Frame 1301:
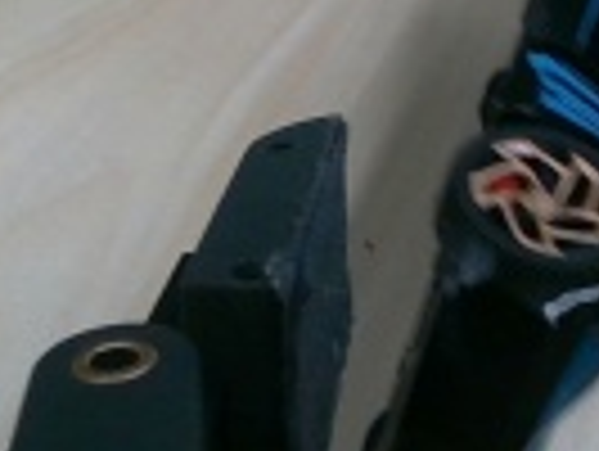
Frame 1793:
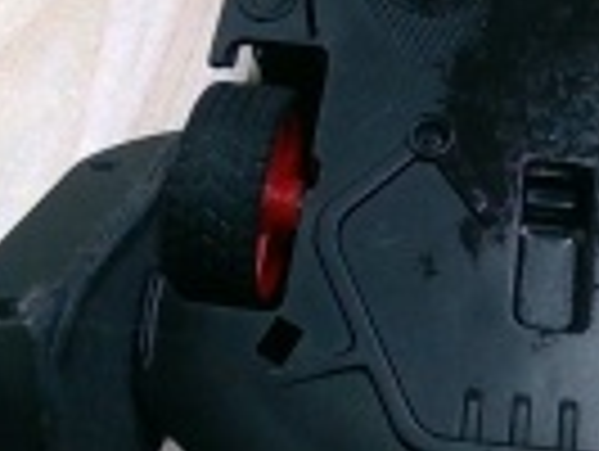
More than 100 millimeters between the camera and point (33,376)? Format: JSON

{"value": false}

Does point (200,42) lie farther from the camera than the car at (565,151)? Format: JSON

{"value": true}

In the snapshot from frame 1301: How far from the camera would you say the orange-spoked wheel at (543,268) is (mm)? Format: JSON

{"value_mm": 103}

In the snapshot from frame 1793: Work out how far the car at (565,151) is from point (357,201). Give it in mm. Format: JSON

{"value_mm": 17}

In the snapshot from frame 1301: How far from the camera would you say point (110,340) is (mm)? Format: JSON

{"value_mm": 75}

